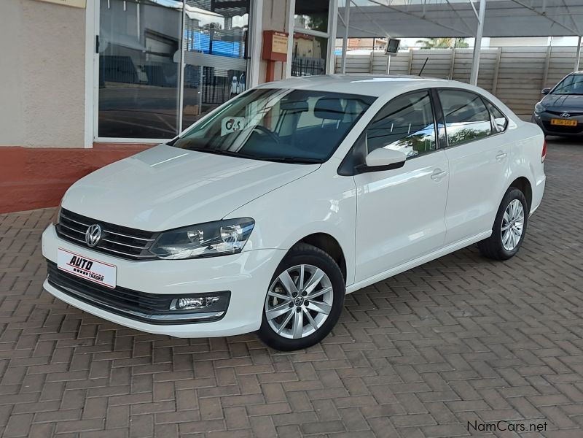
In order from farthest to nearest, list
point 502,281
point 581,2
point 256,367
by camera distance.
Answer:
point 581,2 > point 502,281 > point 256,367

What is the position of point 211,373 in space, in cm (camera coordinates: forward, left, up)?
(361, 46, -88)

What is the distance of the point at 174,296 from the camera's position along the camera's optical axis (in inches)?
133

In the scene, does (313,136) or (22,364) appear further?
(313,136)

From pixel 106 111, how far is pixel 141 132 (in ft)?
2.03

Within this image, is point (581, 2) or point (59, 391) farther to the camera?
point (581, 2)

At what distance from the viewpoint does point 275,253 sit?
352cm

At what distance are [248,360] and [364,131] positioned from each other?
1.67 meters

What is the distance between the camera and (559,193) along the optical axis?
9.51 metres

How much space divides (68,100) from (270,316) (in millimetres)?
4418

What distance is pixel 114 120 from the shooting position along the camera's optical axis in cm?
758

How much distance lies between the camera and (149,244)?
338 centimetres

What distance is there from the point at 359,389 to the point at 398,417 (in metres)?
0.32

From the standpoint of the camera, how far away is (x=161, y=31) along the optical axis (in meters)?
8.01

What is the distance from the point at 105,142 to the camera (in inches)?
295

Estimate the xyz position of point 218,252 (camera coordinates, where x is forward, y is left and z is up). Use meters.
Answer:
(3.39, 0.39, -0.18)

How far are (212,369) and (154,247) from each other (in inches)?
32.4

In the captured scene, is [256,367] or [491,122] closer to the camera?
[256,367]

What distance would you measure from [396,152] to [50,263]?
228 cm

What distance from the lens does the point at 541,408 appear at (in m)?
3.38

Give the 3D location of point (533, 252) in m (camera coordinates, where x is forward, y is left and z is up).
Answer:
(6.30, -2.42, -0.33)

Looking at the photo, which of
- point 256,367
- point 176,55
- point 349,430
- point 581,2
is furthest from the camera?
point 581,2

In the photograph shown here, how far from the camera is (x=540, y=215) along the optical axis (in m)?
7.96
